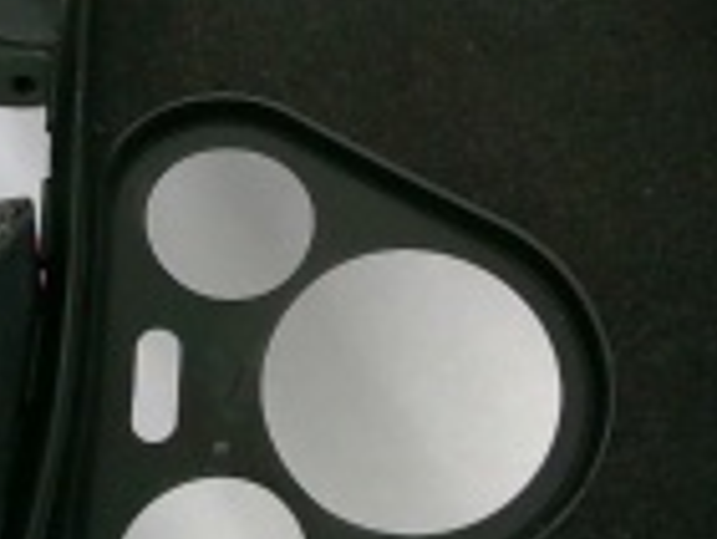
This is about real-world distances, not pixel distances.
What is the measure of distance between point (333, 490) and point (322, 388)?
0.020m

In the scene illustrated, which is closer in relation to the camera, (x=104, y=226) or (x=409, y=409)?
(x=104, y=226)

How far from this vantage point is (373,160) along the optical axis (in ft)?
0.347

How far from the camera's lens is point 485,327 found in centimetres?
22.6

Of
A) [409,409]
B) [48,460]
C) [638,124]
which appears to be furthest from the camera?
[409,409]

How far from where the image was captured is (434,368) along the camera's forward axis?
223 millimetres

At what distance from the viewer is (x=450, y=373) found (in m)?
0.223

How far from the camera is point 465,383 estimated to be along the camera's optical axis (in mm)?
223

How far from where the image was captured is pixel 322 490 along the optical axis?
0.216 m

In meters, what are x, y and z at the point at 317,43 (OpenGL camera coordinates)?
(-0.004, 0.024, -0.118)

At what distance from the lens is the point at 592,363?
9.9 centimetres

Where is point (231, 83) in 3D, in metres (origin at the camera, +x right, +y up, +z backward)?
(-0.013, 0.019, -0.114)

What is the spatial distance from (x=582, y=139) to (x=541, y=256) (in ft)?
0.053

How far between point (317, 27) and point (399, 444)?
118 mm

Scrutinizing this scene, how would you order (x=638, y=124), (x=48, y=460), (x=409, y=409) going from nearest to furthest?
(x=48, y=460)
(x=638, y=124)
(x=409, y=409)

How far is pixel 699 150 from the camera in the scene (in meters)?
0.111

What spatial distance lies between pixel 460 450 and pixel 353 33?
0.119 m

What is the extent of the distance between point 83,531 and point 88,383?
0.012m

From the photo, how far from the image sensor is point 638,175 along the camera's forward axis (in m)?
0.109

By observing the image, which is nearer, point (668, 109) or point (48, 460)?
point (48, 460)

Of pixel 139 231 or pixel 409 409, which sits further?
pixel 409 409

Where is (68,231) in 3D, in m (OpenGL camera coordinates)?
(-0.026, 0.003, -0.099)

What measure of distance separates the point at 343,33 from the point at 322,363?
0.113m
